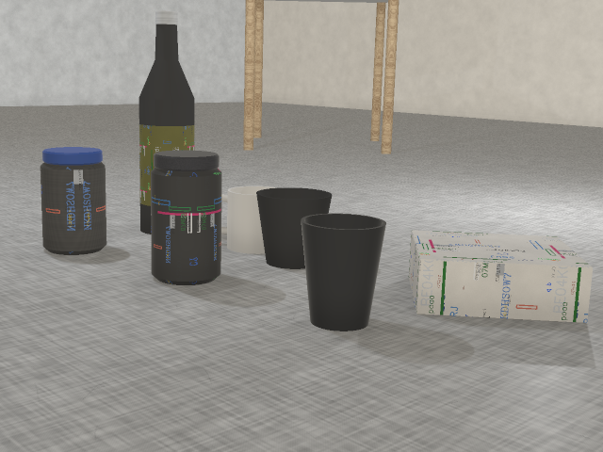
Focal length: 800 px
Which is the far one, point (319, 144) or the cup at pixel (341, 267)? Point (319, 144)
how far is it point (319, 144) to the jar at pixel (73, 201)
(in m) 1.52 m
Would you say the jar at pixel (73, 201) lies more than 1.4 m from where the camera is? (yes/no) No
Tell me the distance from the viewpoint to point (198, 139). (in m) 2.47 m
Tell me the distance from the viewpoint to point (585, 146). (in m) 2.59 m
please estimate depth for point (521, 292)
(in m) 0.77 m
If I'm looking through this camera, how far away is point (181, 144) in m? 1.08 m
